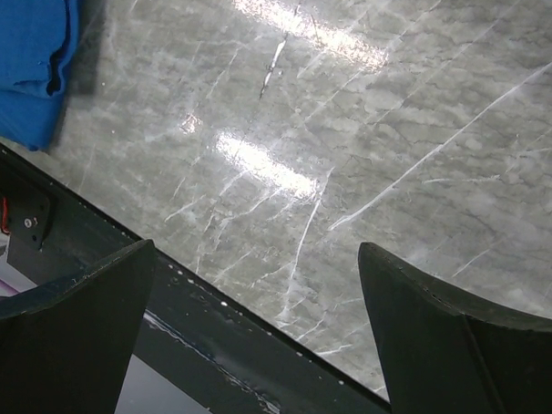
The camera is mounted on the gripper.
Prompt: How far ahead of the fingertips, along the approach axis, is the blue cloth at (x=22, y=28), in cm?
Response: Close to 23.8 cm.

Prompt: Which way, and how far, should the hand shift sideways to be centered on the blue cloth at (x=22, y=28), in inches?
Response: It's 8.4 in left.

